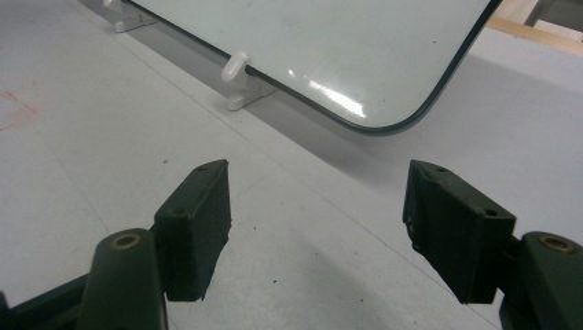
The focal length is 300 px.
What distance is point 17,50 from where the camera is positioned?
259 mm

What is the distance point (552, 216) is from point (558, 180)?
0.033 meters

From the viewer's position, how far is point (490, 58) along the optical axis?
28.3cm

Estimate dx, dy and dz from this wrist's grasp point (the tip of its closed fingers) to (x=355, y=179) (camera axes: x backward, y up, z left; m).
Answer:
(-0.065, -0.002, -0.029)

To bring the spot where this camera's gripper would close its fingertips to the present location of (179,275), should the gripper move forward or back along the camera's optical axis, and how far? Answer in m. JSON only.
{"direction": "back", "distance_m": 0.042}

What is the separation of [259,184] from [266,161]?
0.72 inches

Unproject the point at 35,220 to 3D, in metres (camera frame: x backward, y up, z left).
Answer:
(-0.153, -0.029, 0.132)

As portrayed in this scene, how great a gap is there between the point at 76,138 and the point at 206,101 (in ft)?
0.287

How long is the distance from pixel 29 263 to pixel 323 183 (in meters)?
0.150

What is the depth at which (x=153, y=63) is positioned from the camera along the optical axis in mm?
252

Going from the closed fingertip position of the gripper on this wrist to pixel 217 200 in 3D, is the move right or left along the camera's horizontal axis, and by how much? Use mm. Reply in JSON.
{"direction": "left", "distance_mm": 30}

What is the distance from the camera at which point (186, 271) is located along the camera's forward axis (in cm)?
7.0

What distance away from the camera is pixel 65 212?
15.7 cm

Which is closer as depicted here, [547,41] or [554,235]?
[554,235]

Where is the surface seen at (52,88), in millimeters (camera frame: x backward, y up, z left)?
(-225, 58, 181)

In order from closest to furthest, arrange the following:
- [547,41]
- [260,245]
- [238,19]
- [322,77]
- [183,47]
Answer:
[260,245]
[322,77]
[238,19]
[183,47]
[547,41]

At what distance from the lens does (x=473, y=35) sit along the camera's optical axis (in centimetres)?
14.4

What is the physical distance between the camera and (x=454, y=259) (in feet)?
0.249

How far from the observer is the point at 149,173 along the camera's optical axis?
0.176 m

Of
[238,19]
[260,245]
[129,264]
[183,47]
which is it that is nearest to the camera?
[129,264]

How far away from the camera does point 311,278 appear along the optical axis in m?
0.139

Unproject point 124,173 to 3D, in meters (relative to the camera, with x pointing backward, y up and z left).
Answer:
(-0.175, -0.005, 0.098)

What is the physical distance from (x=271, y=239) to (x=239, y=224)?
0.061ft

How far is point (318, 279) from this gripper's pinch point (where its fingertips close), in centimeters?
5.3

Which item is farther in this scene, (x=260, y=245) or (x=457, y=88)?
(x=457, y=88)

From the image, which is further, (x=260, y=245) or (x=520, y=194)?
(x=520, y=194)

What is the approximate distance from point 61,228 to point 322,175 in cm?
14.1
